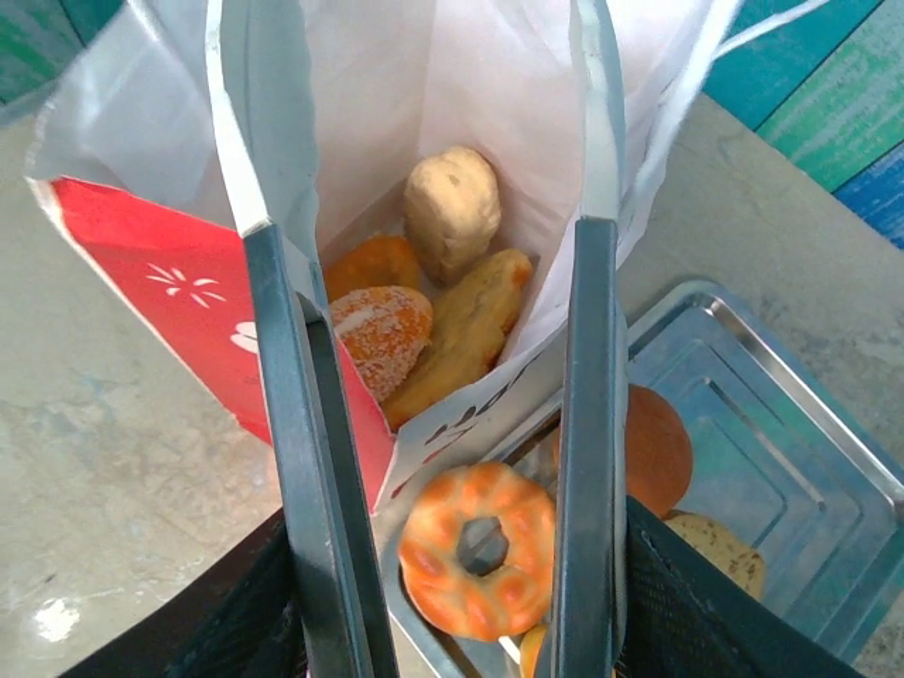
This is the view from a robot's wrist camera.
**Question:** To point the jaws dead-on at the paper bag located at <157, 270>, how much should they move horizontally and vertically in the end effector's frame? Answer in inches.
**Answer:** The sideways and vertical offset from the gripper's axis to the paper bag located at <157, 270> is 3.2 inches left and 0.8 inches up.

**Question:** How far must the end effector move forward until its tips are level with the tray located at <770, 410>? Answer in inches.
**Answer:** The forward distance from the fingertips along the approach axis to the tray located at <770, 410> is 11.2 inches.

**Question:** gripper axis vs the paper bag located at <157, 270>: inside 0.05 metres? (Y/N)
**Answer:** N

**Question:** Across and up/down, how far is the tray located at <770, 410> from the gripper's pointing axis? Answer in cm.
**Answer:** To line the gripper up with the tray located at <770, 410> in its own frame, it should move 24.2 centimetres right and 17.6 centimetres down.

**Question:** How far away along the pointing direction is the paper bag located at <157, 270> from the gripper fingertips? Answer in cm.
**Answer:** Along the tool axis, the paper bag located at <157, 270> sits beyond the tool tip by 6.7 centimetres.

